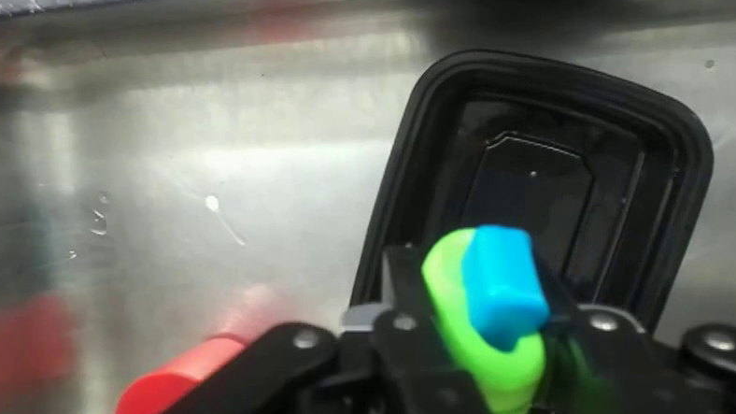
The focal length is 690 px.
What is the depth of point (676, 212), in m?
0.337
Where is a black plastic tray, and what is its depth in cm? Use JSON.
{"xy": [543, 148], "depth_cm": 39.5}
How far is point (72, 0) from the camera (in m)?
0.286
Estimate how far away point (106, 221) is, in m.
0.465
